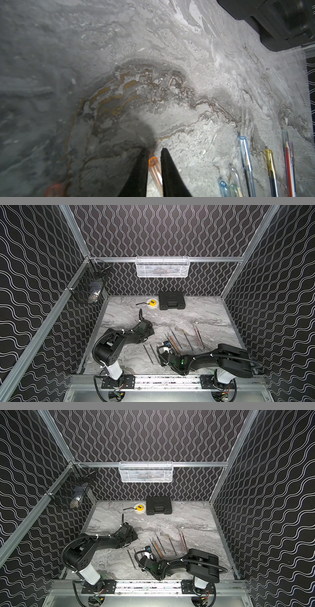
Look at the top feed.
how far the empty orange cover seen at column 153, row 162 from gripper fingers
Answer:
9 mm.
